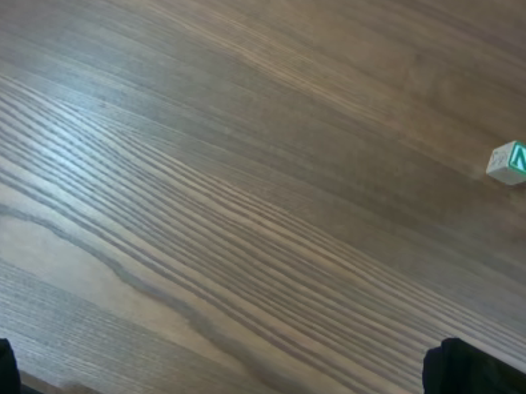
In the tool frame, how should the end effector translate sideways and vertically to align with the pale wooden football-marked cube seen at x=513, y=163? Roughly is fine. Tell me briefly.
Move the gripper 0.27m right and 0.07m down.
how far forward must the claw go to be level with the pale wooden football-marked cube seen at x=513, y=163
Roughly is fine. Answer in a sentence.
Only counting the approach direction, the pale wooden football-marked cube seen at x=513, y=163 is forward of the fingertip plane by 0.32m.
